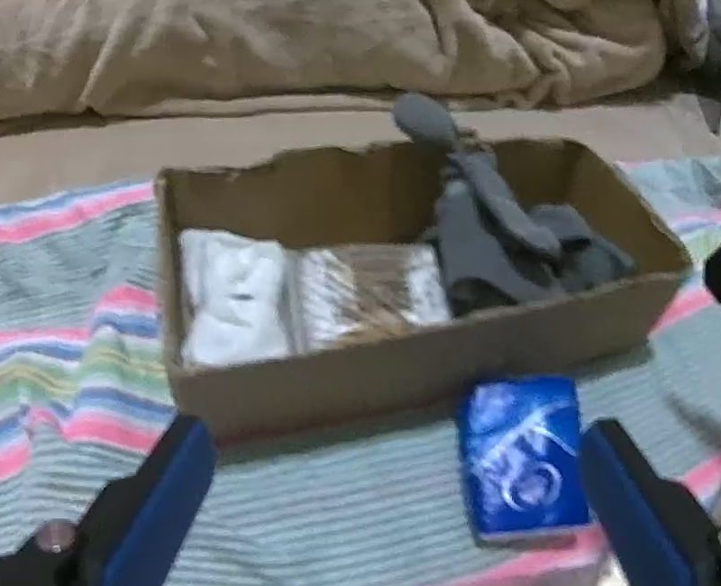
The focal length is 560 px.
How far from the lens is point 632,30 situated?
0.552m

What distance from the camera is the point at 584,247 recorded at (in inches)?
10.41

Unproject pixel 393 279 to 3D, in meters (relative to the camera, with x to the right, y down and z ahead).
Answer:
(0.016, -0.007, 0.263)

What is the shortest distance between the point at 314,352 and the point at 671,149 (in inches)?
21.29

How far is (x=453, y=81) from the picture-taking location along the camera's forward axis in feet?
1.668

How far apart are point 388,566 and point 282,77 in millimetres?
412

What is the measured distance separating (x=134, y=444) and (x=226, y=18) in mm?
363

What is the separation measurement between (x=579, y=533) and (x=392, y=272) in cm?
15.4

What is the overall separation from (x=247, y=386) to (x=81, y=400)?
0.288 ft

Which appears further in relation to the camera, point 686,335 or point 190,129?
point 190,129

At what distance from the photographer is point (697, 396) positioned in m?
0.270

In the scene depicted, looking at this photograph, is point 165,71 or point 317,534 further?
point 165,71

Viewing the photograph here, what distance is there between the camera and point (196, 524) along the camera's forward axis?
201 mm

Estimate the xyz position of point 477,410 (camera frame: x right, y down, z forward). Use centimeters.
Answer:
(5.1, 5.2, 23.6)

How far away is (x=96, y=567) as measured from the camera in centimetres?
6.9

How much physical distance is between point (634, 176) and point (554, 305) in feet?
0.921

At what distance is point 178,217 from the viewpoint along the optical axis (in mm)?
276

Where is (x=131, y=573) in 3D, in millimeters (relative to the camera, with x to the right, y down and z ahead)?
(-37, 44, 74)

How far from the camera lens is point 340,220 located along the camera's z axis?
12.18 inches

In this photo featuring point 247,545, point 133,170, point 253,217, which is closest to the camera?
point 247,545

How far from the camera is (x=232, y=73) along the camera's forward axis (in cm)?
45.6

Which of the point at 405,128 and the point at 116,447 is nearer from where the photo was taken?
the point at 116,447

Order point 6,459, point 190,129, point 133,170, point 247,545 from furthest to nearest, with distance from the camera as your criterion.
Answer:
point 190,129, point 133,170, point 6,459, point 247,545
